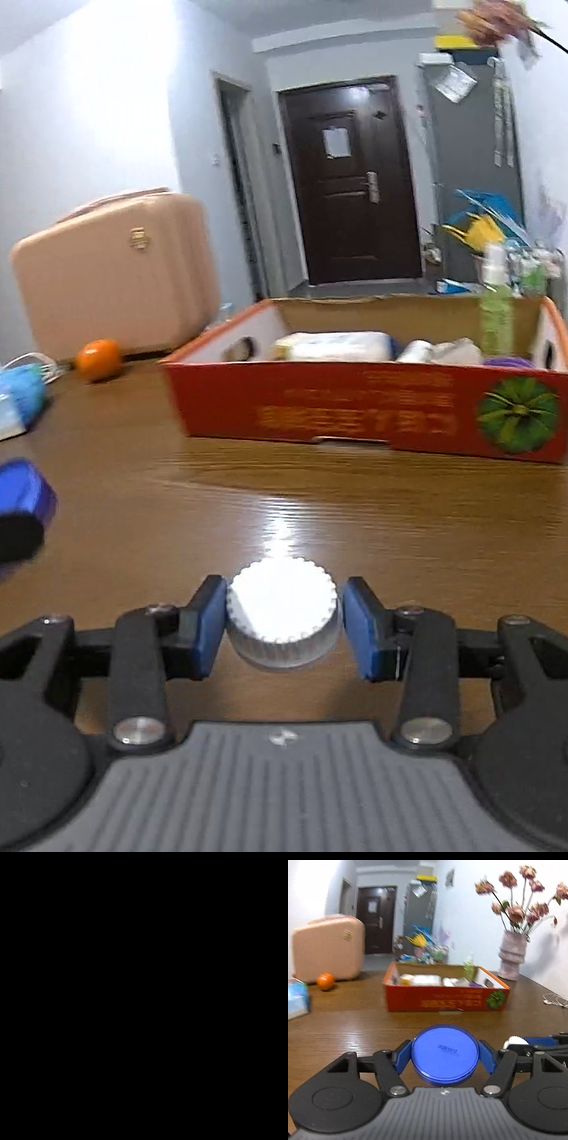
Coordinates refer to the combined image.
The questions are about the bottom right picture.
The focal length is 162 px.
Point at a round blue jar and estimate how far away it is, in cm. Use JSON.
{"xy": [444, 1054], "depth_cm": 13.5}
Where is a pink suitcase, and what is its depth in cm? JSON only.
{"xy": [328, 948], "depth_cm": 44.2}
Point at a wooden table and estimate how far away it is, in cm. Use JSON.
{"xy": [349, 1028], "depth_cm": 30.6}
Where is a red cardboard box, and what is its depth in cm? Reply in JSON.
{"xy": [446, 1000], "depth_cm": 39.8}
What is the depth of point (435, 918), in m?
2.721
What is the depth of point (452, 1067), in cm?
12.6
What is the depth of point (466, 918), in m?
1.618
